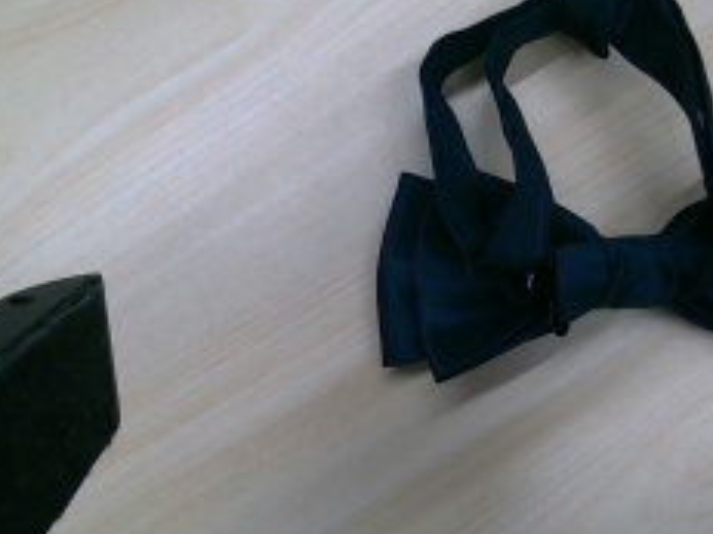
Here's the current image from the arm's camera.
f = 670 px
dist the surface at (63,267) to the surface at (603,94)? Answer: Somewhere around 14.8 centimeters.
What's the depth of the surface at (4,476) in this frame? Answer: 7.1 centimeters from the camera.
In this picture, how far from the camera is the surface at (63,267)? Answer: The surface at (63,267) sits about 18.1 centimeters away.
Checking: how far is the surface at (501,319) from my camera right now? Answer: Roughly 15.2 centimeters.
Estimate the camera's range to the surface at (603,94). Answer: Around 17.0 centimeters.
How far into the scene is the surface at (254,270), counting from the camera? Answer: Approximately 17.5 centimeters.
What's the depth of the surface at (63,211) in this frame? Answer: 18.3 centimeters from the camera.
